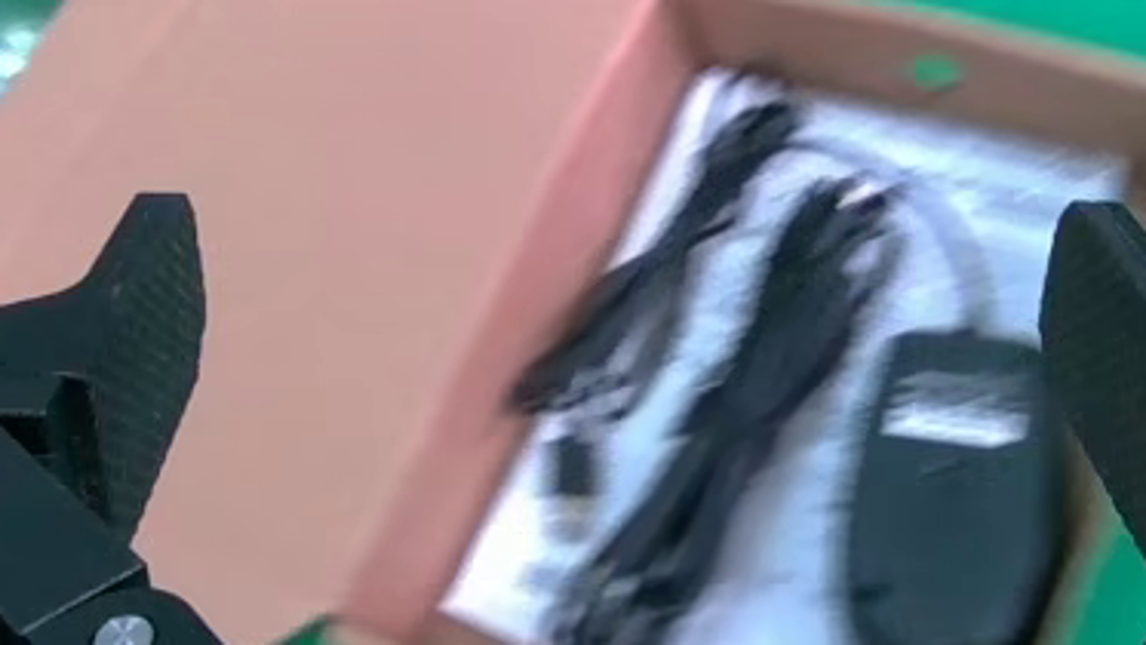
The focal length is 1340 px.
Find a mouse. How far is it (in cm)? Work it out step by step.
Position in the image: (947, 505)
Edge pixels: (846, 517), (1070, 517)
Apparent size = 1070 - 846 = 224 px
Real size ≈ 5.8 cm
Depth = focal length · real size / apparent size = 1340 · 5.8 / 224 = 34.7 cm
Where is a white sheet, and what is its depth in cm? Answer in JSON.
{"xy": [1021, 210], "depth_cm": 40.4}
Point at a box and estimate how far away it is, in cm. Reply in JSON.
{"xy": [966, 56], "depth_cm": 40.2}
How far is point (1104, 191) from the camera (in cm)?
39.8
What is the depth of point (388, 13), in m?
0.483
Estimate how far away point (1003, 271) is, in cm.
39.8
